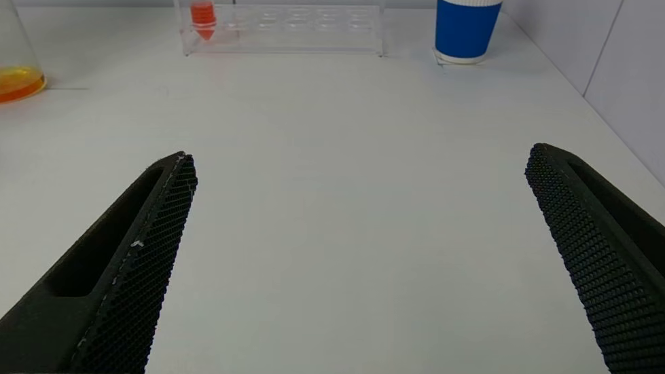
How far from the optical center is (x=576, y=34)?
46.2cm

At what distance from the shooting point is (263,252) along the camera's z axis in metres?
0.28

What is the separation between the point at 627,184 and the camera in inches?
13.56

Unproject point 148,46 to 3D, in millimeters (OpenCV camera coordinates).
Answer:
(-227, -174, 539)

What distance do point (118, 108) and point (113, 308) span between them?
0.39m

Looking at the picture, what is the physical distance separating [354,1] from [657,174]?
46.7 centimetres

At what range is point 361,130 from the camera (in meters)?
0.40

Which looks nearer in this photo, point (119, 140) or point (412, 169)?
point (412, 169)

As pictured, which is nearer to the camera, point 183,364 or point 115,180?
point 183,364

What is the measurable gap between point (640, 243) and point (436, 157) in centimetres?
28.1

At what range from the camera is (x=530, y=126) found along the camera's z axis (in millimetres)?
406

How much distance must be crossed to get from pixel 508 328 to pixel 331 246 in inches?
4.49

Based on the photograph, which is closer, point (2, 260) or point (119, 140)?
point (2, 260)

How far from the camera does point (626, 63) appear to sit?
1.266ft

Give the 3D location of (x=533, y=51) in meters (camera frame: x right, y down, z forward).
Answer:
(0.245, -0.165, 0.537)

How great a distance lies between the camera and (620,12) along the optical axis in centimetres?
39.3

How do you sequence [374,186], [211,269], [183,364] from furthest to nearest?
[374,186] → [211,269] → [183,364]

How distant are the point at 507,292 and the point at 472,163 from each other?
12.7 centimetres

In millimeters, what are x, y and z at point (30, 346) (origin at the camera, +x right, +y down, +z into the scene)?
(-48, 25, 69)

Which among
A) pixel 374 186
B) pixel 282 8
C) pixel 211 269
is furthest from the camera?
pixel 282 8

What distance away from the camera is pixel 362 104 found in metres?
0.43

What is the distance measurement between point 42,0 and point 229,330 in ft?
2.20

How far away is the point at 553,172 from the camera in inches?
4.34
